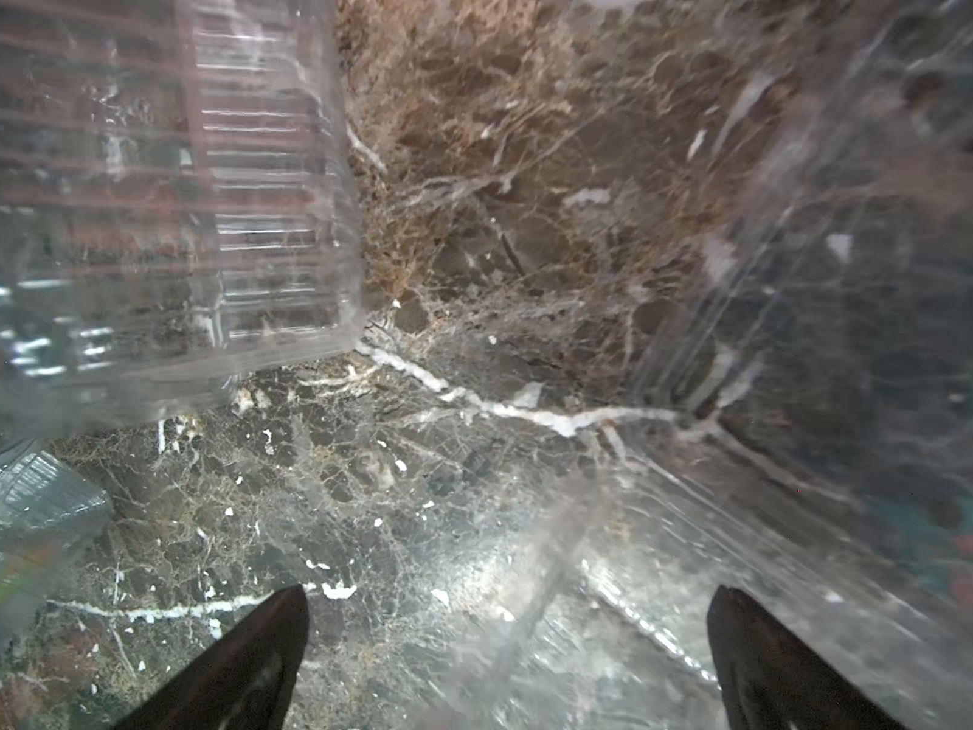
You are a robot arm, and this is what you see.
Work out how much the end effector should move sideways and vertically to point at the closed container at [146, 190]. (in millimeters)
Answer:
left 204 / up 72
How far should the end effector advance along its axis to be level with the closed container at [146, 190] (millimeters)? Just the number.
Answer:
185
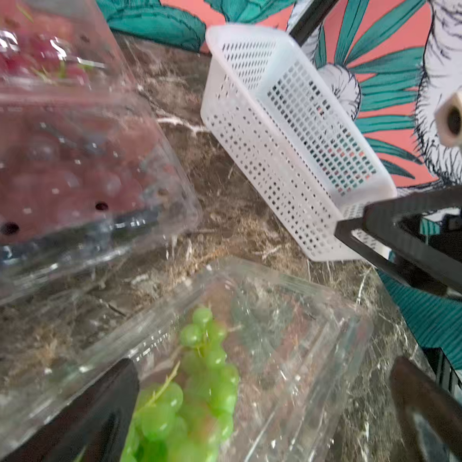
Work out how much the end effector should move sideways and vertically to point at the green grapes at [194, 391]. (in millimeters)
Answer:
left 51 / down 109
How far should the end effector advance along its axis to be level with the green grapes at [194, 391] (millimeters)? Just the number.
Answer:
60
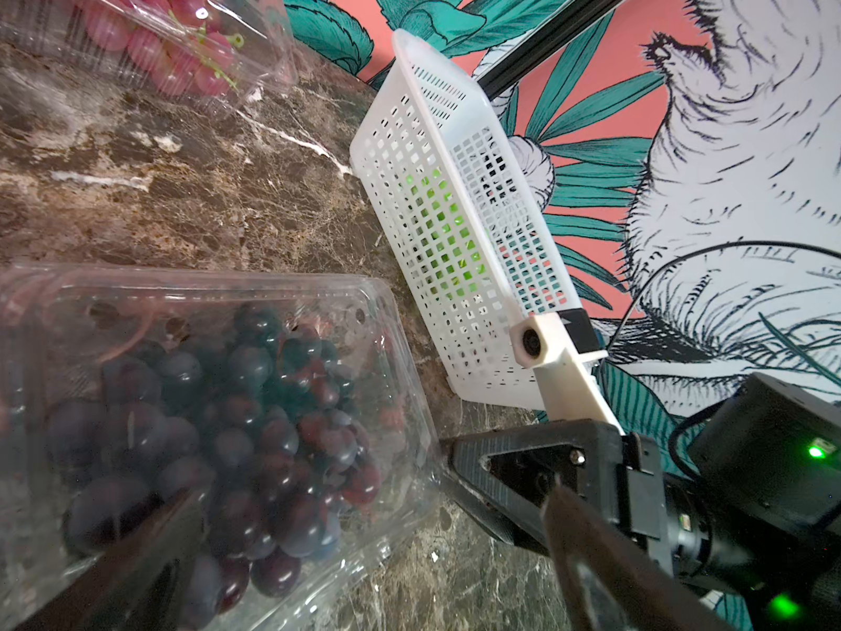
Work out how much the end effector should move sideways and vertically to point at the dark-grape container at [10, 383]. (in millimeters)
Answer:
left 138 / up 2
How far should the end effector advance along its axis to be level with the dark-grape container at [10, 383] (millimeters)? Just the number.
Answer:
46
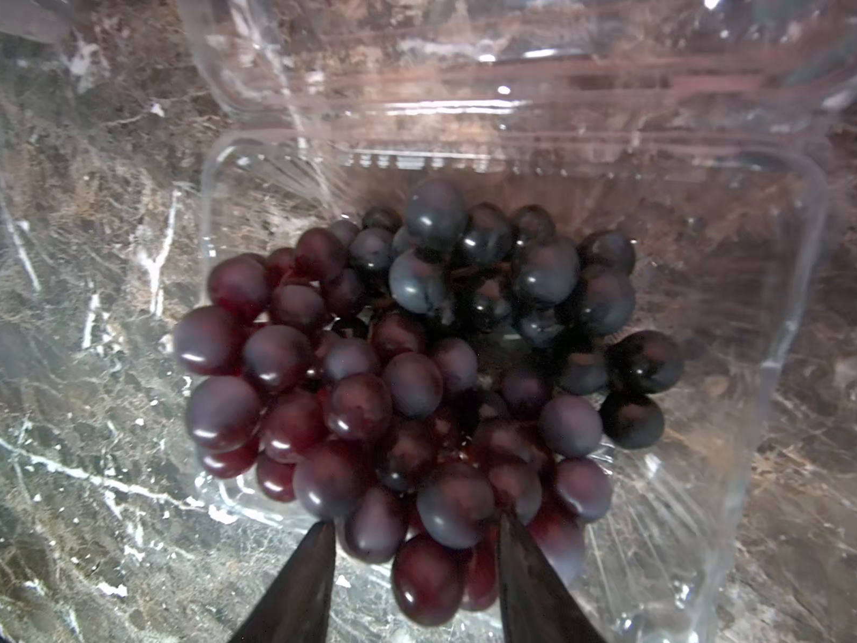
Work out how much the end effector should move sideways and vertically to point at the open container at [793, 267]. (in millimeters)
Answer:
right 128 / up 52
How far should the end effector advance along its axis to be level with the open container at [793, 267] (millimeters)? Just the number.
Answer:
56
